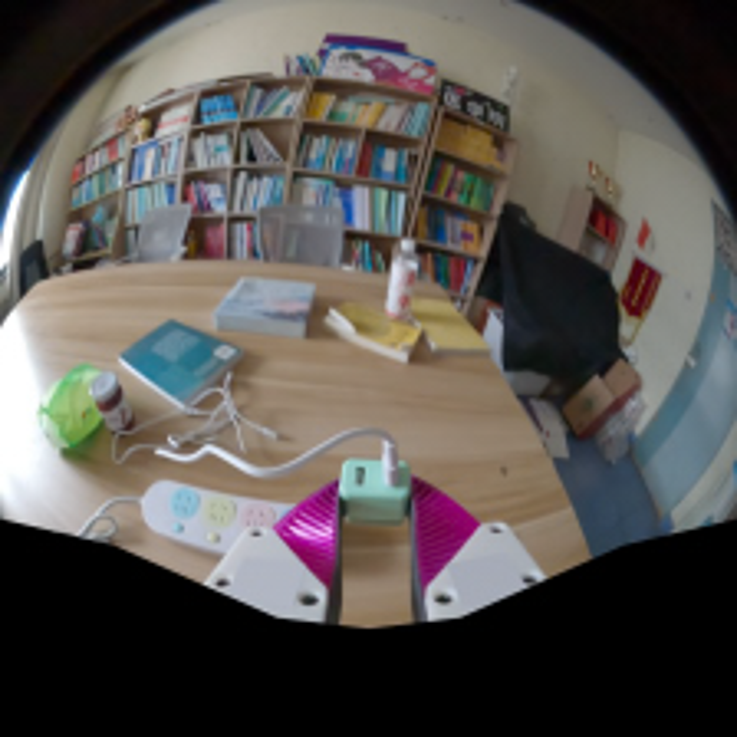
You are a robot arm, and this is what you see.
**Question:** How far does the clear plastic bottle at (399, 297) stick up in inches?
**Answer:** 8.0

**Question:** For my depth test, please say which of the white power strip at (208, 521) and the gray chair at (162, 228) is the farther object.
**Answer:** gray chair

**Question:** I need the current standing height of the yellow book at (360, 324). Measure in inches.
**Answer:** 1.7

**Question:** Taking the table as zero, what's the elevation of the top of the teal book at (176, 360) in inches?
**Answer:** 0.8

